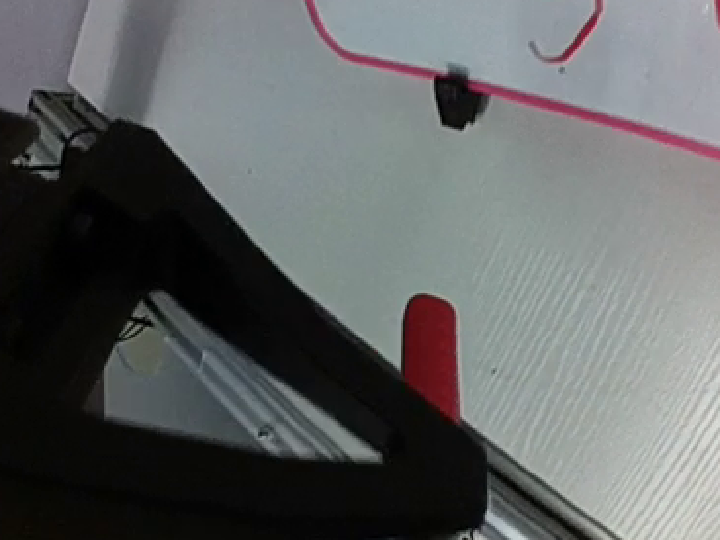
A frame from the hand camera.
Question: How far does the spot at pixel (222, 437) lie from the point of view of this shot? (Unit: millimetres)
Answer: Approximately 530 mm.

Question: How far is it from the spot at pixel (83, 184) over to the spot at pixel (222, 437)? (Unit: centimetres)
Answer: About 46.4 cm.

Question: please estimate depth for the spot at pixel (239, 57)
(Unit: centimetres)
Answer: Roughly 49.0 cm.

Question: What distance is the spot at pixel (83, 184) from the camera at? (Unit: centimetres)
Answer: Roughly 9.5 cm from the viewpoint.

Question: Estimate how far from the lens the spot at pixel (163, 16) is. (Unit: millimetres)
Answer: It's 557 mm away.

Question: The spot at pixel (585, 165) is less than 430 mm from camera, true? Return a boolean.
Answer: true

